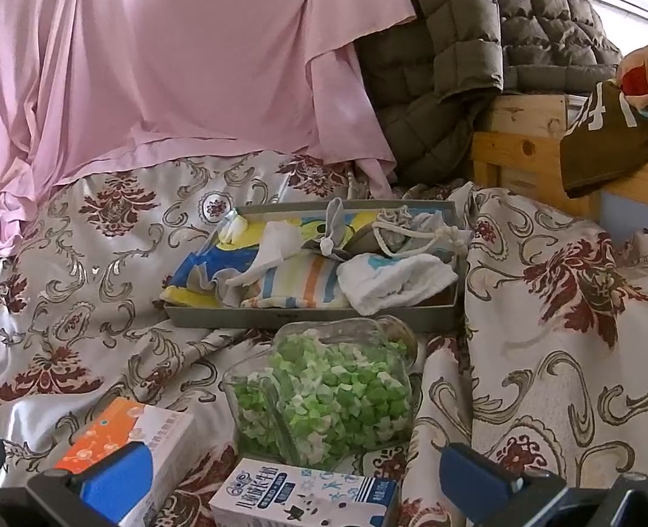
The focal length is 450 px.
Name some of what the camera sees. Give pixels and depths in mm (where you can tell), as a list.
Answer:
- small blue-and-white milk carton (305, 515): 233 mm
- white sock (397, 273): 439 mm
- striped cloth (297, 279): 514 mm
- shallow grey tray (311, 317)

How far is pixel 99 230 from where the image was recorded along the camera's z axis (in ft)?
2.305

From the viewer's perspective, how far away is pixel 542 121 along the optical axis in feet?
2.042

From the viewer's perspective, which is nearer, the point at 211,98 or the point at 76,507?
the point at 76,507

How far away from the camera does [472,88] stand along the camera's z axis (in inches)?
26.11

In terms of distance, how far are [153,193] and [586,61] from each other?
87.0cm

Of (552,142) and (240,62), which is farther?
(240,62)

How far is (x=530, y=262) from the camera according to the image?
46.1cm

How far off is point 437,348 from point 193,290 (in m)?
0.335

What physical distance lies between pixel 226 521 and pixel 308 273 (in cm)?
32.3

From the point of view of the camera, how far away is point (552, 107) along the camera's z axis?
59.5cm

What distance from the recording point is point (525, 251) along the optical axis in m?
0.487

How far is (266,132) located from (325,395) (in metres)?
0.900

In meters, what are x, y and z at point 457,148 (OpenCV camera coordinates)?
(0.247, -0.218, 0.795)

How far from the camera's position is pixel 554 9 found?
736mm

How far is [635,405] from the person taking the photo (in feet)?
0.770

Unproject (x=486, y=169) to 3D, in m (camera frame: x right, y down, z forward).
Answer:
(0.288, -0.174, 0.757)

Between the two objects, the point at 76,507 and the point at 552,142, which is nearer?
the point at 76,507
